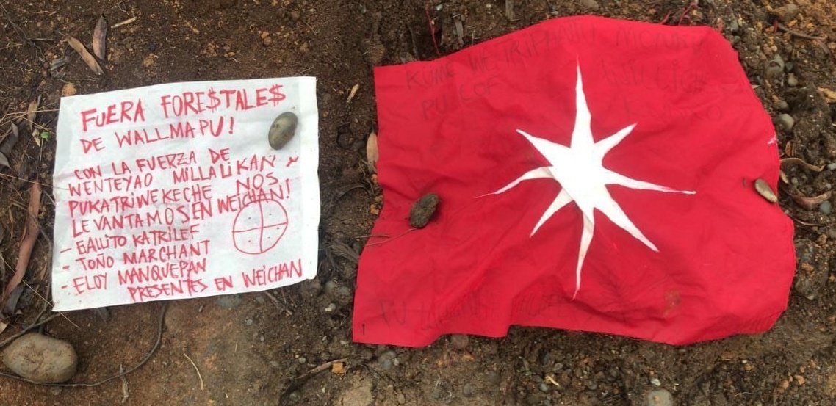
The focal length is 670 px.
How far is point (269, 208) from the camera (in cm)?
180.5
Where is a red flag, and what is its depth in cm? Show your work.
Pixel: (574, 191)
Edge pixels: (383, 200), (775, 177)
Size in the image = sqrt((775 - 383)**2 + (200 - 177)**2) = 393 px
Real size ~ 96.1 cm
Depth = focal length * real size / size in the image = 670 * 96.1 / 393 = 163.8 cm
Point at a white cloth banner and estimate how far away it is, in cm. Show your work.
Pixel: (185, 192)
Edge pixels: (56, 227), (318, 155)
Size in the image = sqrt((318 - 56)**2 + (227 - 155)**2) = 272 px
Real size ~ 72.7 cm
Depth = focal length * real size / size in the image = 670 * 72.7 / 272 = 179.1 cm
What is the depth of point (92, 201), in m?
1.813
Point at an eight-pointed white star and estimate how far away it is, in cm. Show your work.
Pixel: (585, 178)
Edge pixels: (579, 66), (579, 290)
Size in the image = 290 - 66 = 224 px
Real size ~ 53.4 cm
Depth = focal length * real size / size in the image = 670 * 53.4 / 224 = 159.7 cm
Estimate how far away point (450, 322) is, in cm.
169.7
